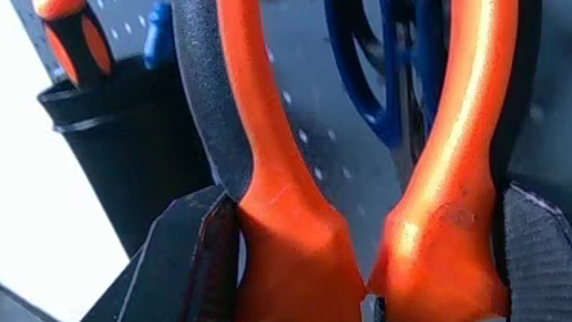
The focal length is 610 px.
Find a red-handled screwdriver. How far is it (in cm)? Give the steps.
Position in the image: (75, 37)
Edges: (48, 42), (96, 18)
Apparent size = √((96 - 48)² + (42 - 18)²) = 54 px
True size ≈ 2.6 cm
Depth = focal length × true size / apparent size = 610 × 2.6 / 54 = 29.4 cm
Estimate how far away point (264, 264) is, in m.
0.09
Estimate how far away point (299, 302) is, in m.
0.09
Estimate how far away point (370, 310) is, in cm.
9.0
